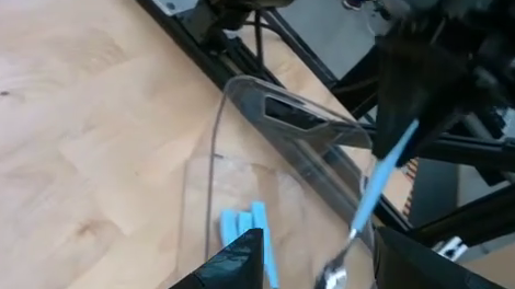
To reach the light-blue handle seen at (363,220), the hand has to go right.
Along where the gripper points, the separation between its tips and the light-blue handle seen at (363,220) is 139 millimetres.
